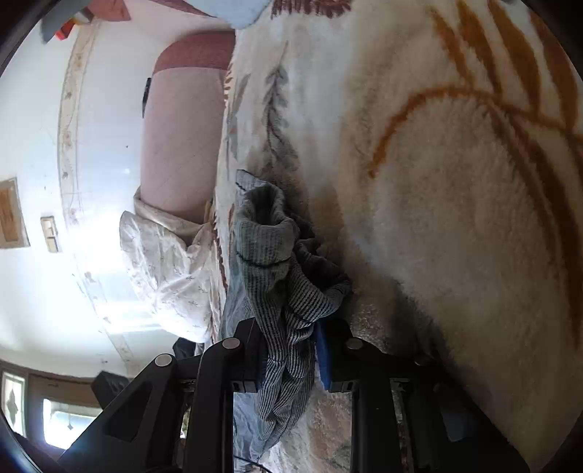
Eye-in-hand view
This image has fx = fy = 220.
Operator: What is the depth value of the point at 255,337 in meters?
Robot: Approximately 0.083 m
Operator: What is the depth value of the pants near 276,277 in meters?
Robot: Approximately 0.084 m
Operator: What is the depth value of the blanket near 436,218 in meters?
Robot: Approximately 0.051 m
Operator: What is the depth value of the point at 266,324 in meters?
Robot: Approximately 0.086 m
